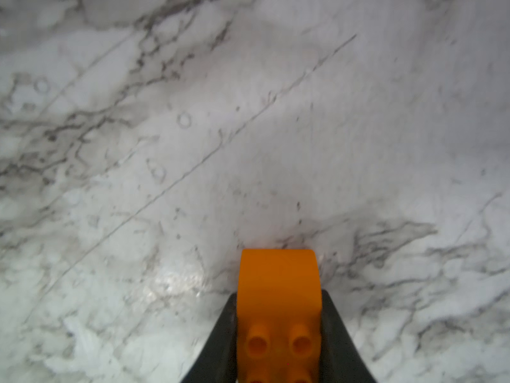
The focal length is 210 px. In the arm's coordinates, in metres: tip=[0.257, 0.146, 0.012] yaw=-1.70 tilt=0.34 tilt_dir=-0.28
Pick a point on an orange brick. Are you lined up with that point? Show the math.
Orange brick: pixel (279, 275)
Spot straight below the gripper: (275, 307)
Offset right in the image ≈ 0.001 m
Offset up in the image ≈ 0.020 m
Image right, in the arm's axes = (cos(yaw), sin(yaw)) = (cos(-1.70), sin(-1.70)) = (-0.129, -0.992)
Image up, in the arm's axes = (-sin(yaw), cos(yaw)) = (0.992, -0.129)
Move = offset right × image right + offset up × image up = 0.001 × (-0.129, -0.992) + 0.020 × (0.992, -0.129) = (0.020, -0.004) m
Goal = tip + move = (0.257, 0.146) + (0.020, -0.004) = (0.277, 0.142) m
Distance to move = √(0.020² + (-0.004)²) = 0.02040 m
Lined up (within 0.02 m)? 0.02040 ≥ 0.02, so no
